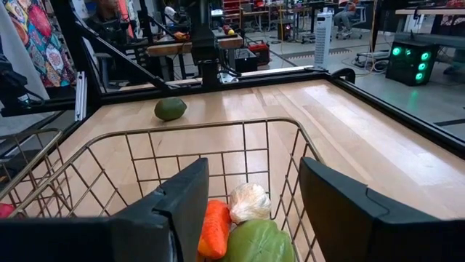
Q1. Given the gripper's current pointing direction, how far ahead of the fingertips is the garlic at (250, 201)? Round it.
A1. 4 inches

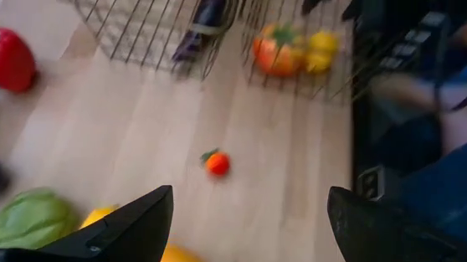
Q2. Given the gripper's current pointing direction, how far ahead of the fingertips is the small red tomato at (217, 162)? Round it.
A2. 9 inches

